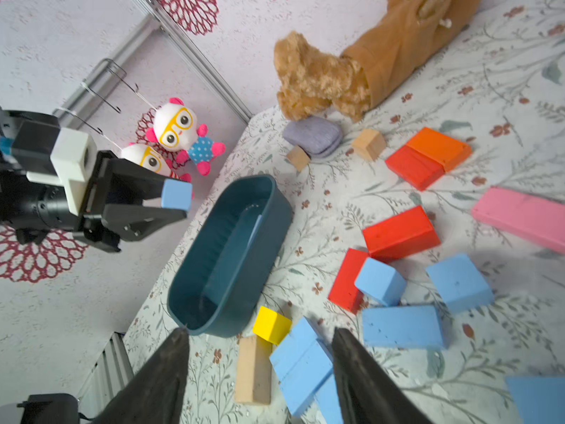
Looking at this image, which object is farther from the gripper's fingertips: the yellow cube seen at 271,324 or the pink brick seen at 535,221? the pink brick
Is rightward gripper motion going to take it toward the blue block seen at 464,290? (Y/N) Y
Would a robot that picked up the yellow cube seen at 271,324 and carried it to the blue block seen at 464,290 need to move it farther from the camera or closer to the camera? closer
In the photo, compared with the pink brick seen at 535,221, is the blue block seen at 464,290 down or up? down
